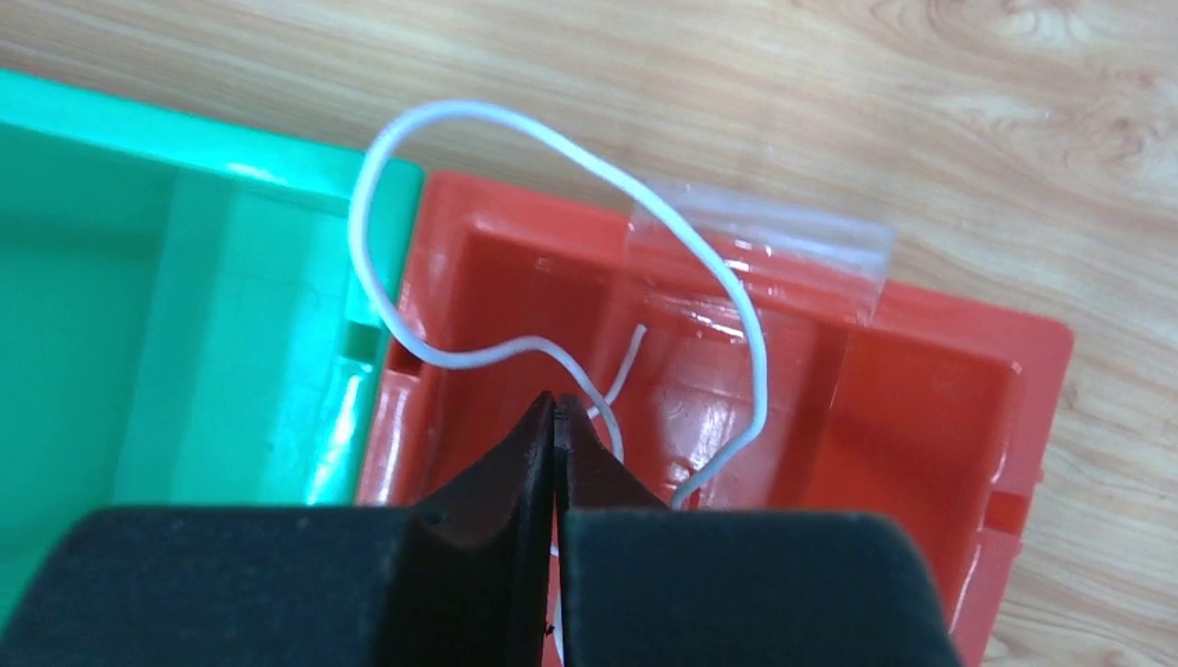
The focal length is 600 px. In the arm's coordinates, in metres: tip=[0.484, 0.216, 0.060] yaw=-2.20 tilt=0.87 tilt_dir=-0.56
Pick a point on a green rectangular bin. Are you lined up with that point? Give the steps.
Green rectangular bin: pixel (193, 341)
Spot straight below the gripper: (574, 392)
Error right in the image ~ -0.126 m
Error up in the image ~ 0.015 m
Image right, in the arm's axes = (cos(yaw), sin(yaw)) = (cos(-2.20), sin(-2.20)) = (-0.589, -0.808)
Image up, in the arm's axes = (-sin(yaw), cos(yaw)) = (0.808, -0.589)
Move = error right * image right + error up * image up = -0.126 * (-0.589, -0.808) + 0.015 * (0.808, -0.589) = (0.086, 0.093) m
New position = tip + move = (0.484, 0.216) + (0.086, 0.093) = (0.570, 0.309) m
Distance to move = sqrt(0.086**2 + 0.093**2) = 0.127 m
Lined up (within 0.02 m)? 0.127 >= 0.02, so no
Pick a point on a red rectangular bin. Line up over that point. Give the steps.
Red rectangular bin: pixel (914, 395)
Spot straight below the gripper: (574, 392)
Error right in the image ~ 0.080 m
Error up in the image ~ 0.005 m
Image right, in the arm's axes = (cos(yaw), sin(yaw)) = (cos(-2.20), sin(-2.20)) = (-0.589, -0.808)
Image up, in the arm's axes = (-sin(yaw), cos(yaw)) = (0.808, -0.589)
Move = error right * image right + error up * image up = 0.080 * (-0.589, -0.808) + 0.005 * (0.808, -0.589) = (-0.043, -0.068) m
New position = tip + move = (0.484, 0.216) + (-0.043, -0.068) = (0.441, 0.148) m
Distance to move = sqrt((-0.043)**2 + (-0.068)**2) = 0.080 m
Lined up to begin with (within 0.02 m)? 0.080 >= 0.02, so no
